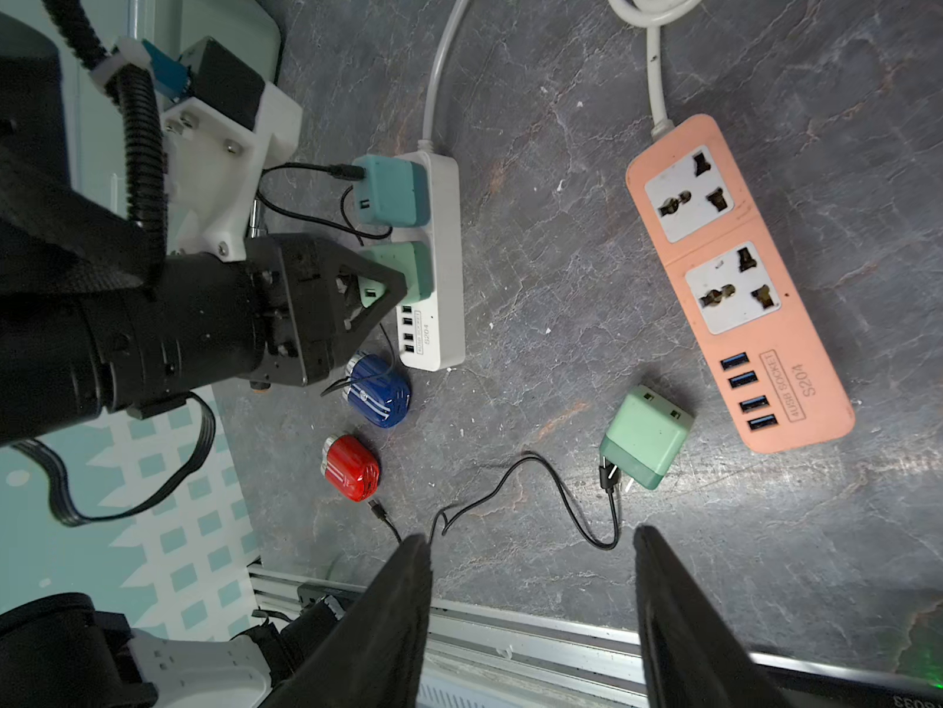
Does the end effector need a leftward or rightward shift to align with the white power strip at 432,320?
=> Left!
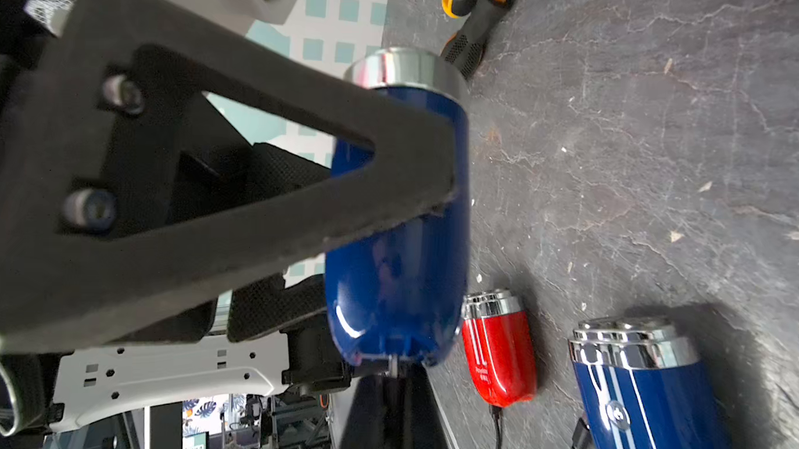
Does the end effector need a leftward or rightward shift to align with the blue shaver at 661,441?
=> Right!
